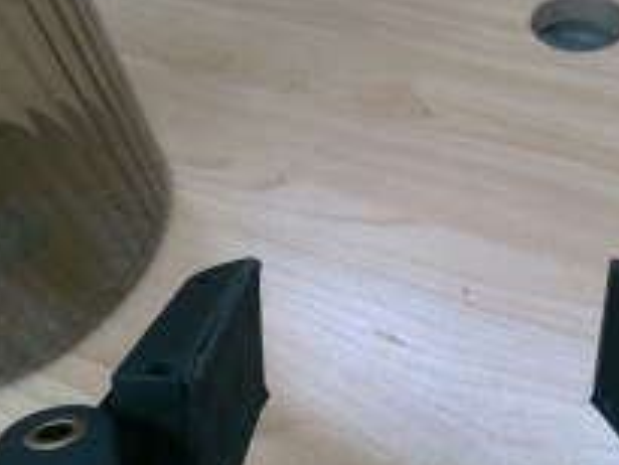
If I'm looking through this camera, how far away is the spot at (487,348)? Reply in plain English. Answer: The range from the camera to the spot at (487,348) is 9.4 inches.
What's the camera depth reading for the spot at (230,107)? Reply in plain English. Answer: In this image, the depth of the spot at (230,107) is roughly 13.8 inches.
Determine the distance from the spot at (548,215) to the spot at (487,348). Reply in plain English. Answer: The distance separating the spot at (548,215) and the spot at (487,348) is roughly 2.7 inches.
Which of the spot at (73,397) and the spot at (40,125) is at the greater distance from the camera? Reply in plain English. Answer: Between the spot at (73,397) and the spot at (40,125), the one lying at greater depth is the spot at (73,397).
